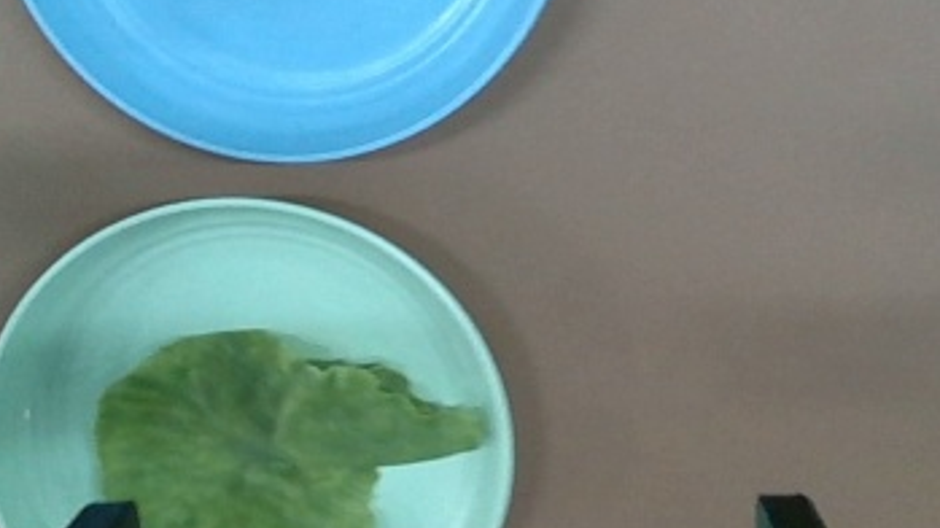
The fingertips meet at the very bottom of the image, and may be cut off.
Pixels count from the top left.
> How far left/right must the TCP travel to sit in line with the mint green plate at (195, 265)?
0.110 m to the left.
> Which direction and how far sideways to align the fingertips with the crinkled green lettuce at (249, 445)?
0.091 m to the left.
